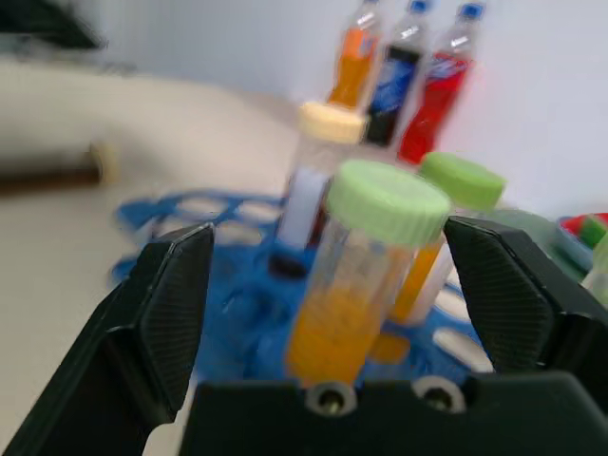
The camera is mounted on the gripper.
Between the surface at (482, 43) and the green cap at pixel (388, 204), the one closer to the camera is the green cap at pixel (388, 204).
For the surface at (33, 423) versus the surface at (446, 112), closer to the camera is the surface at (33, 423).
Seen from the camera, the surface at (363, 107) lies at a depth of 0.69m.
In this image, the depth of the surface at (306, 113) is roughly 0.18m.
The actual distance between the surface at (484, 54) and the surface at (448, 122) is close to 0.11m.
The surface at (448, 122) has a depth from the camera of 0.59m.
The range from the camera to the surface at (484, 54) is 0.55m.
